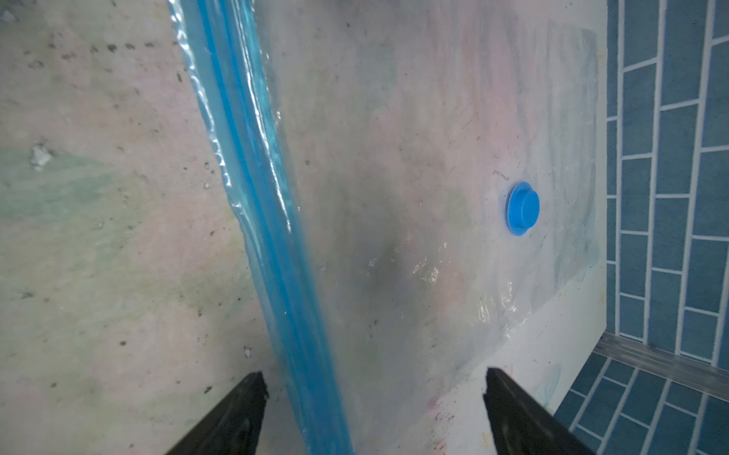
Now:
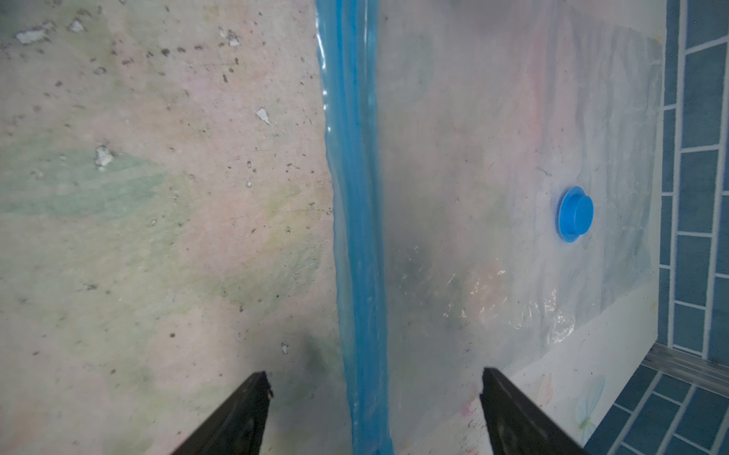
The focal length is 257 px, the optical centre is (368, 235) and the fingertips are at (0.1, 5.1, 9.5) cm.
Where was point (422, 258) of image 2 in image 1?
[390, 258]
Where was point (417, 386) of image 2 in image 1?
[384, 384]
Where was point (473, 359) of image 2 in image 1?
[439, 354]
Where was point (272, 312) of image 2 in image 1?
[233, 315]
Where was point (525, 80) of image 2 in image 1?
[483, 89]
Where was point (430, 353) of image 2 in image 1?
[397, 351]
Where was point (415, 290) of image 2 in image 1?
[383, 289]
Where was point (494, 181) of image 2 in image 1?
[455, 183]
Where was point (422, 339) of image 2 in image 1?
[388, 337]
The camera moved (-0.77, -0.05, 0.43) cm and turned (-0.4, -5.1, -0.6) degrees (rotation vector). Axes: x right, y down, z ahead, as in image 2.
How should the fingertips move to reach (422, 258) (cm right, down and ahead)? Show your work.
In image 1: (390, 258)
Lens distortion: small
Without the rotation = (390, 258) rotated by (0.4, 5.1, 0.6) degrees = (413, 257)
Shift in x = 413 - 422 = -9 px, too small to triangulate
Depth ≈ 18.0 cm
Right of the camera = (x - centre x) × depth / focal length = (422 - 368) × 18.0 / 257 = 3.8 cm
Down from the camera = (y - centre y) × depth / focal length = (258 - 235) × 18.0 / 257 = 1.6 cm
Offset = (right, down, depth) - fingertips = (3.8, 1.6, 18.0) - (0.1, 5.1, 9.5) = (3.7, -3.5, 8.5) cm
Between the fingers? no
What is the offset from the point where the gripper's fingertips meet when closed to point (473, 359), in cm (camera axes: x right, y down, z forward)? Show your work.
In image 1: (439, 354)
Lens distortion: small, but non-square pixels can throw off triangulation
Depth ≈ 21.9 cm
Right of the camera ≈ 9.0 cm
Down from the camera ≈ 9.8 cm
Offset = (right, down, depth) - fingertips = (9.0, 9.8, 21.9) - (0.1, 5.1, 9.5) = (8.9, 4.7, 12.4) cm
Between the fingers? no
